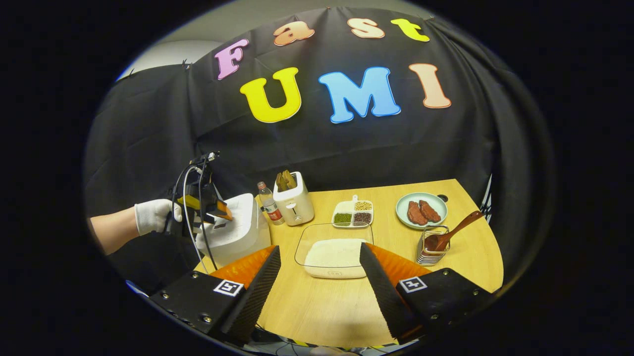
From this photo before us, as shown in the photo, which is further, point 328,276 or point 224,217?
point 224,217

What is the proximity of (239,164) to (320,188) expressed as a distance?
0.52m

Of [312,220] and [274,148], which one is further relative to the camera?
[274,148]

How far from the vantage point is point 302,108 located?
2.258 feet

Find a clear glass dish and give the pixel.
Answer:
[332,249]

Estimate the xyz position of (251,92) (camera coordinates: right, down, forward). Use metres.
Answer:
(-0.349, -0.530, 0.655)

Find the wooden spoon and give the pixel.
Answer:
[452,233]

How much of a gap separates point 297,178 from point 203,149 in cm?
75.5

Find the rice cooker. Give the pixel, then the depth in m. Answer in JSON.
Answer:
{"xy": [237, 230], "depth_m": 0.413}

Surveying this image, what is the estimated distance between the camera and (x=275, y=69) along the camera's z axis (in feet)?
1.92

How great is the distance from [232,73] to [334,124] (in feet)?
2.32

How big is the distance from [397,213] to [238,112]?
0.95 m

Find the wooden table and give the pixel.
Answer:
[322,306]

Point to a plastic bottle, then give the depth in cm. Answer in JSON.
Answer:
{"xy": [270, 203], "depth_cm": 58.7}

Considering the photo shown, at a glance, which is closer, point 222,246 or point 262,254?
point 262,254

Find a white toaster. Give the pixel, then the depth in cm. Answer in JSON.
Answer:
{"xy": [293, 201], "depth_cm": 54.4}

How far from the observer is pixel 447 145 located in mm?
608

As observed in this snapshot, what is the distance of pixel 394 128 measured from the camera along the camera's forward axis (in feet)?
2.17

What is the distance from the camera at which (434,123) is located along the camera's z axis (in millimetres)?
585

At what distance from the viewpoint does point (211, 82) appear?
0.64 meters

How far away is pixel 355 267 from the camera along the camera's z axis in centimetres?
32.2

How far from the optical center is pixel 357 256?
0.41 meters

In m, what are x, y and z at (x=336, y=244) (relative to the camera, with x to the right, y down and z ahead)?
(0.058, 0.231, 0.476)
